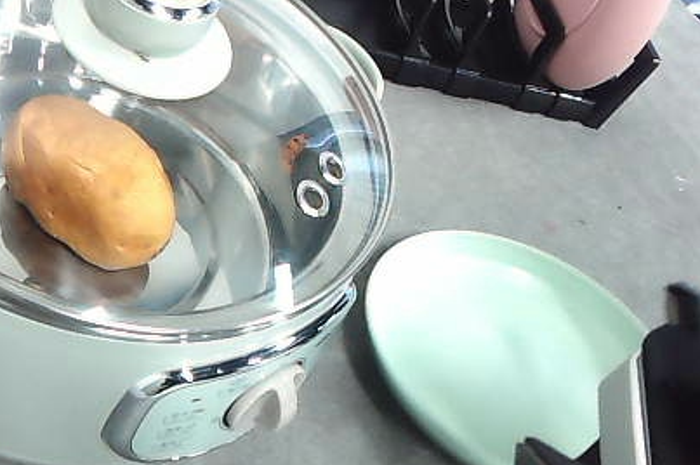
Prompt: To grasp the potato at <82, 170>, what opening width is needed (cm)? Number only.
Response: 8.9

